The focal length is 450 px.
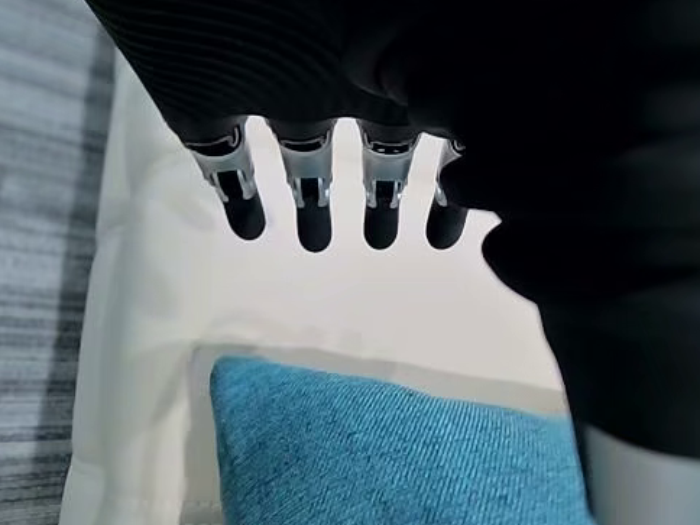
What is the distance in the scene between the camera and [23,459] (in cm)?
56.7

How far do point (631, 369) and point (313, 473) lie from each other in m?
0.135

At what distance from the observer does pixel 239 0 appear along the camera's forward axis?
0.070 meters

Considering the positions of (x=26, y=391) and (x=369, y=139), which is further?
(x=26, y=391)

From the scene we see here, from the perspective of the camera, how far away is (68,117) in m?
0.764

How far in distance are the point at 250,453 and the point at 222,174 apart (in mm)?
109

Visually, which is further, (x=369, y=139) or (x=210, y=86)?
(x=369, y=139)

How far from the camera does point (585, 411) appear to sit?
0.190 feet

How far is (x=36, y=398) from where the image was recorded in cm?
59.8

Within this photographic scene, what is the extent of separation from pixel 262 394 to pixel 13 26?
2.835ft

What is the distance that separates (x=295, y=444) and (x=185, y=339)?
0.366 ft

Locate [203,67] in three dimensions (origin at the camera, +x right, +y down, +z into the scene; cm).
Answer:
(-2.5, -3.4, 8.5)

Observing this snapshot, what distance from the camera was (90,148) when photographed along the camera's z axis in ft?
2.497

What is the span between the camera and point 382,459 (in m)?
0.156

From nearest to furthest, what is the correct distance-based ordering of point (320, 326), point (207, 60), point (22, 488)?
point (207, 60), point (320, 326), point (22, 488)

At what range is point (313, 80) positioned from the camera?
86 millimetres

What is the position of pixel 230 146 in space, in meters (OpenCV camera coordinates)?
(-0.032, -0.031, 0.130)

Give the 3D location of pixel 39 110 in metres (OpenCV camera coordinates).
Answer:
(-0.470, -0.227, 0.748)

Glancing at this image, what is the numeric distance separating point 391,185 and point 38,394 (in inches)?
25.33

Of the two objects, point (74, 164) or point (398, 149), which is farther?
point (74, 164)

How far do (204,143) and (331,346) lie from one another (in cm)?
18.1

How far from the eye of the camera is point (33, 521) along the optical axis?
21.51 inches

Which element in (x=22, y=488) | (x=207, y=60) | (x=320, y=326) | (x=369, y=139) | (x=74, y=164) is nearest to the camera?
(x=207, y=60)
